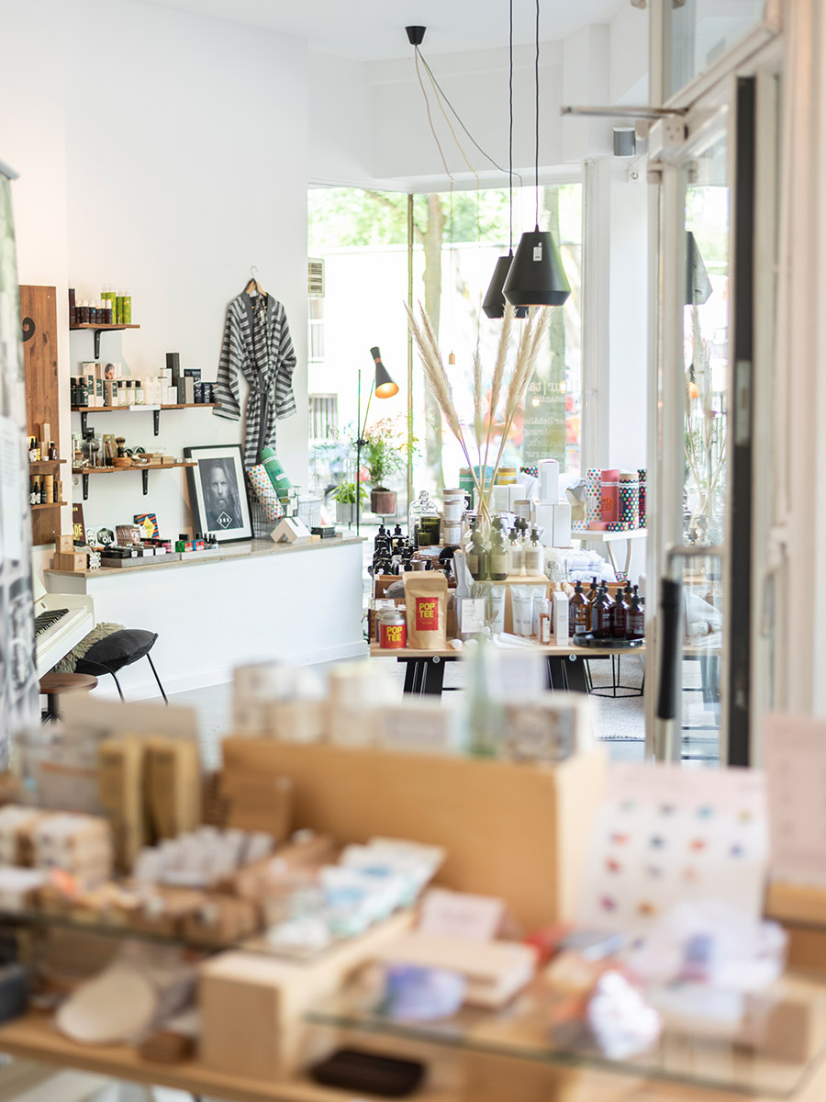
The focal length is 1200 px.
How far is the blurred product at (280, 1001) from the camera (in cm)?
154.3
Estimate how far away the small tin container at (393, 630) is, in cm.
501.2
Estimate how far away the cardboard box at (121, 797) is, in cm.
189.3
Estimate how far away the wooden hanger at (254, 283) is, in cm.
787.9
